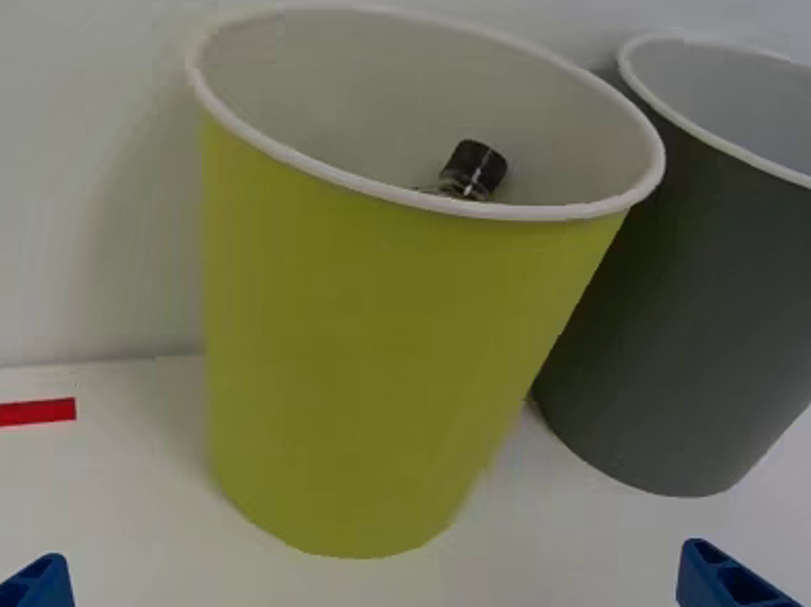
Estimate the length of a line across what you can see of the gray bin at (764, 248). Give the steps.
Actual span: about 28.0 cm
Edge pixels: (673, 492), (784, 62)
Span in pixels = sqrt((784 - 673)^2 + (492 - 62)^2) = 444 px
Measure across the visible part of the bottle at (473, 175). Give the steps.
Actual span: about 3.0 cm
Edge pixels: (447, 162), (495, 187)
Span in pixels = sqrt((495 - 447)^2 + (187 - 162)^2) = 54 px
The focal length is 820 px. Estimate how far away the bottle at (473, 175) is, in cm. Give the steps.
Distance = focal length * actual span / span in pixels = 820 * 3.0 / 54 = 45.6 cm
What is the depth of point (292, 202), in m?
0.291
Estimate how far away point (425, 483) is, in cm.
40.2
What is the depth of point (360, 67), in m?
0.432
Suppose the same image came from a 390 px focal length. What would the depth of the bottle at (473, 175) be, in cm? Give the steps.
Distance = focal length * actual span / span in pixels = 390 * 3.0 / 54 = 21.7 cm
